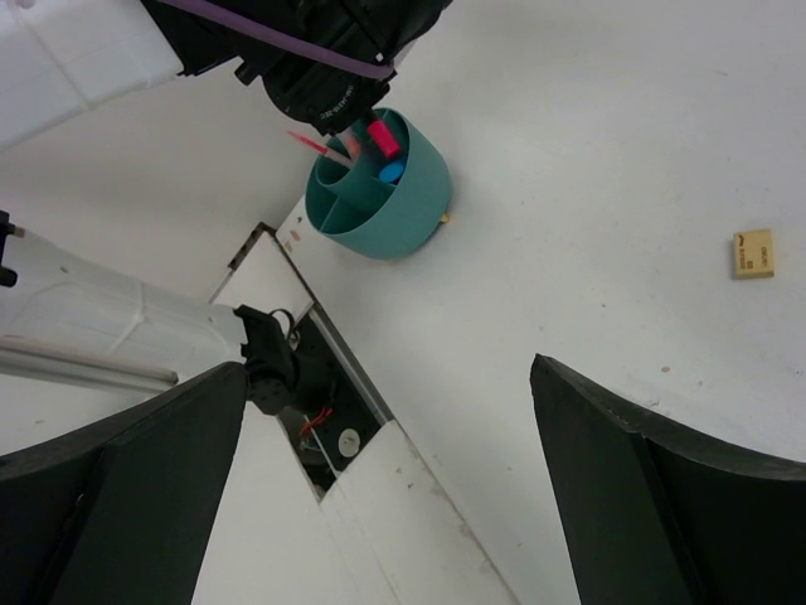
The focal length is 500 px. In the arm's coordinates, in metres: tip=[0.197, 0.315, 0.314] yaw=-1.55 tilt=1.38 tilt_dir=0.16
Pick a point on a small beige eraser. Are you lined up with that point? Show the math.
Small beige eraser: pixel (753, 257)
Spot straight below the gripper: (641, 474)
Gap right in the image ~ 0.109 m
Gap up in the image ~ 0.133 m
Image right, in the arm's axes = (cos(yaw), sin(yaw)) = (cos(-1.55), sin(-1.55)) = (0.021, -1.000)
Image up, in the arm's axes = (-sin(yaw), cos(yaw)) = (1.000, 0.021)
Move = gap right * image right + gap up * image up = 0.109 * (0.021, -1.000) + 0.133 * (1.000, 0.021) = (0.135, -0.106) m
Goal = tip + move = (0.197, 0.315) + (0.135, -0.106) = (0.332, 0.209) m
Distance to move = sqrt(0.135**2 + (-0.106)**2) = 0.172 m
Lined up (within 0.02 m)? 0.172 >= 0.02, so no
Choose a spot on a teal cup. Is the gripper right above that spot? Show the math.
Teal cup: pixel (379, 219)
Spot straight below the gripper: (641, 474)
Gap right in the image ~ -0.164 m
Gap up in the image ~ 0.239 m
Image right, in the arm's axes = (cos(yaw), sin(yaw)) = (cos(-1.55), sin(-1.55)) = (0.021, -1.000)
Image up, in the arm's axes = (-sin(yaw), cos(yaw)) = (1.000, 0.021)
Move = gap right * image right + gap up * image up = -0.164 * (0.021, -1.000) + 0.239 * (1.000, 0.021) = (0.236, 0.169) m
Goal = tip + move = (0.197, 0.315) + (0.236, 0.169) = (0.433, 0.484) m
Distance to move = sqrt(0.236**2 + 0.169**2) = 0.290 m
Lined up (within 0.02 m)? 0.290 >= 0.02, so no
